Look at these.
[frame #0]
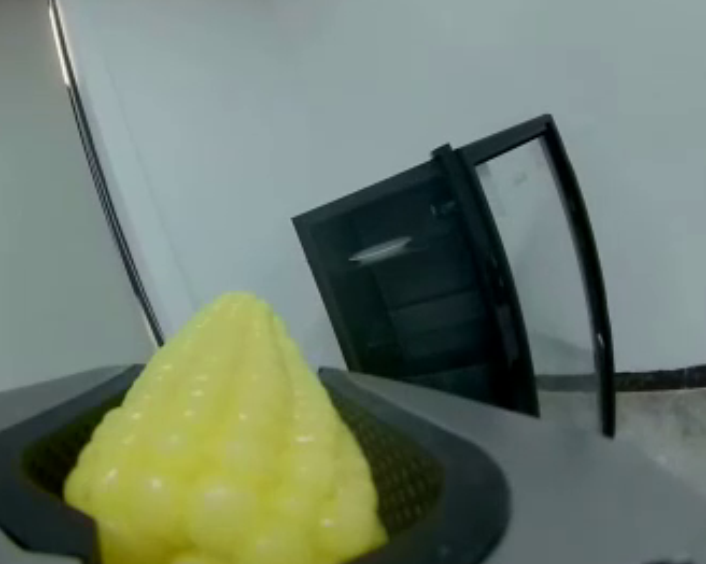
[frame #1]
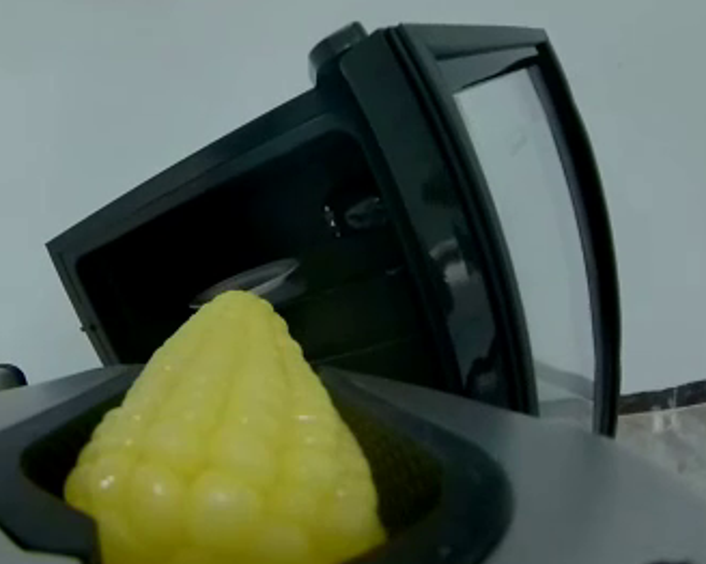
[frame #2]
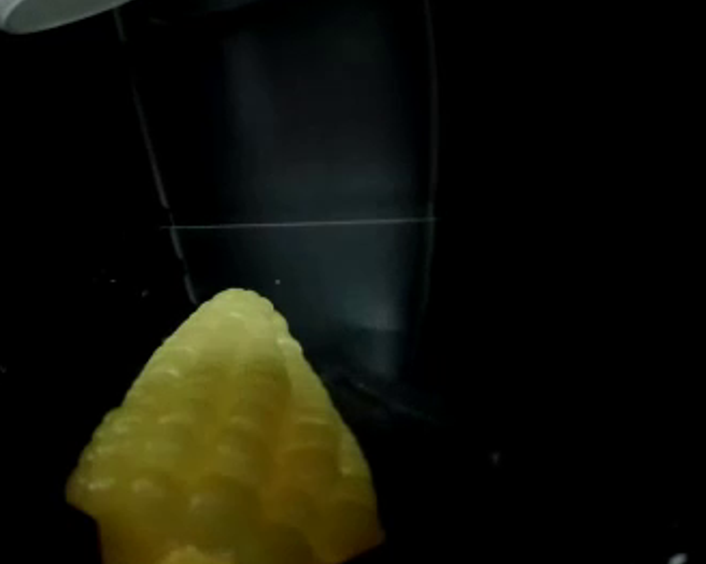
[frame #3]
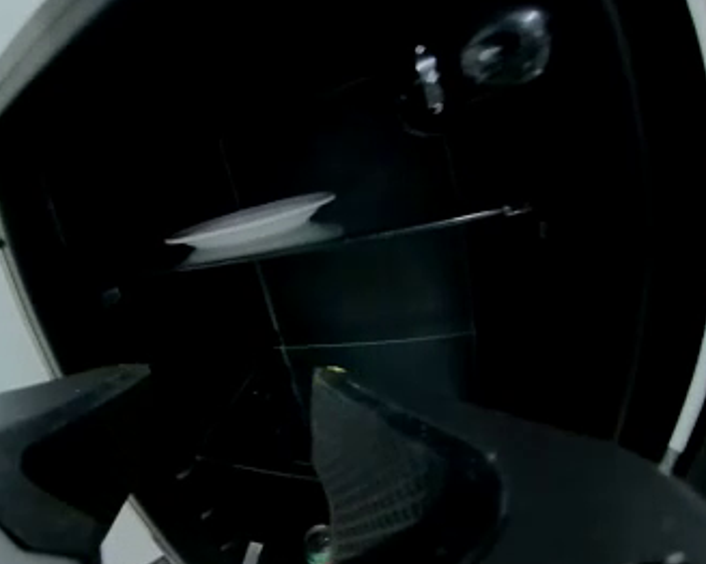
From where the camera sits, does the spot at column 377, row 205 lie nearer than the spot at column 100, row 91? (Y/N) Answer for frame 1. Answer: Y.
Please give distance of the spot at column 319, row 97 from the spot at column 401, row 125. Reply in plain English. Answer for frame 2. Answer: The distance is about 7.3 cm.
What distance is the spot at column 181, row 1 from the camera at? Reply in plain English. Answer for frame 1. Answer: Estimated at 70.8 cm.
